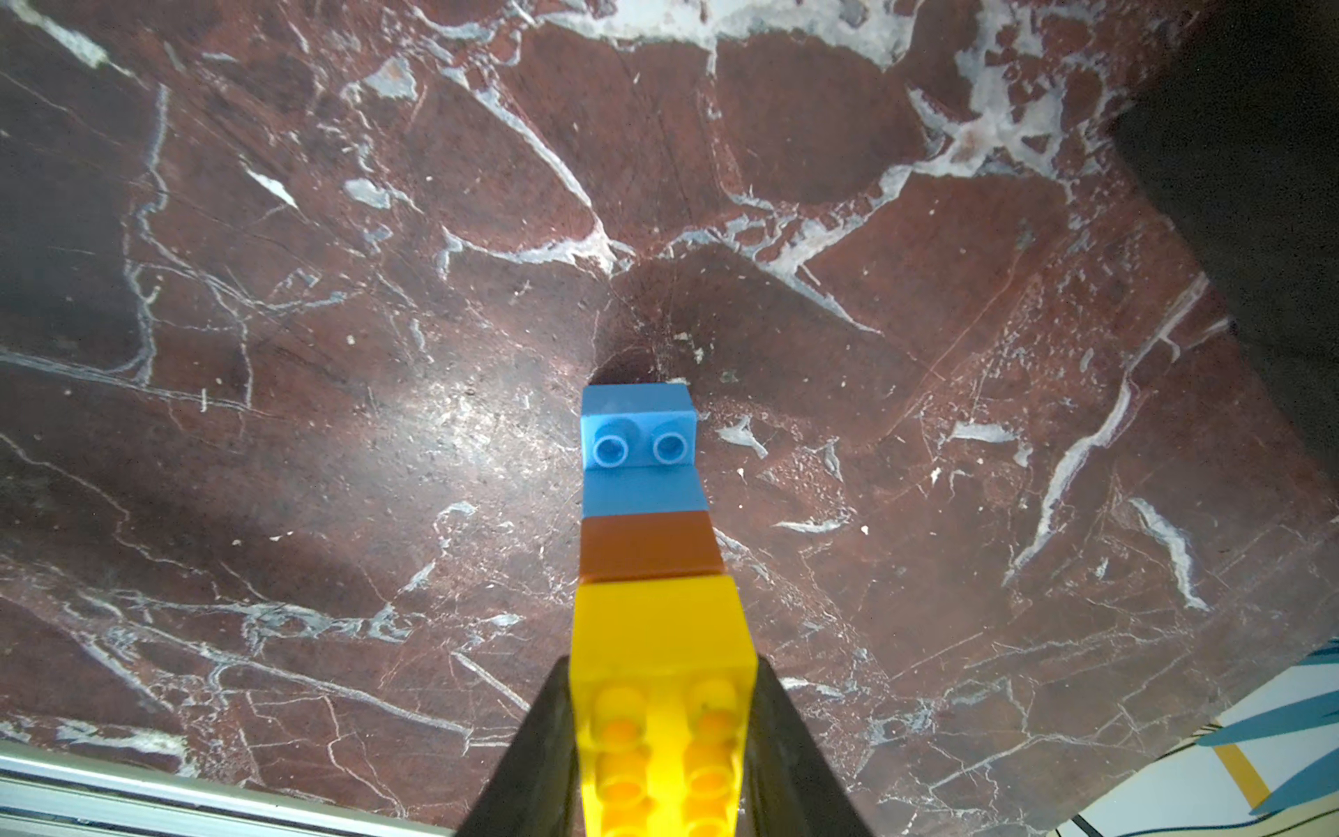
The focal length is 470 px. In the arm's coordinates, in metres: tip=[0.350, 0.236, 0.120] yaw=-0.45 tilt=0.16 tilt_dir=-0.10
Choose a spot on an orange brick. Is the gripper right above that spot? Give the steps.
Orange brick: at (662, 545)
Spot straight below the gripper: (661, 679)
Error right in the picture ≈ 0.003 m
Error up in the picture ≈ 0.020 m
Picture right, in the arm's axes = (cos(yaw), sin(yaw)) = (cos(-0.45), sin(-0.45)) = (0.900, -0.435)
Picture up, in the arm's axes = (-sin(yaw), cos(yaw)) = (0.435, 0.900)
Move = error right × picture right + error up × picture up = 0.003 × (0.900, -0.435) + 0.020 × (0.435, 0.900) = (0.011, 0.017) m
Goal = tip + move = (0.350, 0.236) + (0.011, 0.017) = (0.361, 0.253) m
Distance to move = √(0.011² + 0.017²) = 0.02025 m
Lined up (within 0.02 m)? 0.02025 ≥ 0.02, so no
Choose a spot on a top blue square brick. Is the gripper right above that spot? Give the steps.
Top blue square brick: at (639, 420)
Spot straight below the gripper: (661, 679)
Error right in the picture ≈ 0.000 m
Error up in the picture ≈ 0.034 m
Picture right, in the arm's axes = (cos(yaw), sin(yaw)) = (cos(-0.45), sin(-0.45)) = (0.900, -0.435)
Picture up, in the arm's axes = (-sin(yaw), cos(yaw)) = (0.435, 0.900)
Move = error right × picture right + error up × picture up = 0.000 × (0.900, -0.435) + 0.034 × (0.435, 0.900) = (0.015, 0.031) m
Goal = tip + move = (0.350, 0.236) + (0.015, 0.031) = (0.365, 0.267) m
Distance to move = √(0.015² + 0.031²) = 0.034 m
Lined up (within 0.02 m)? 0.034 ≥ 0.02, so no
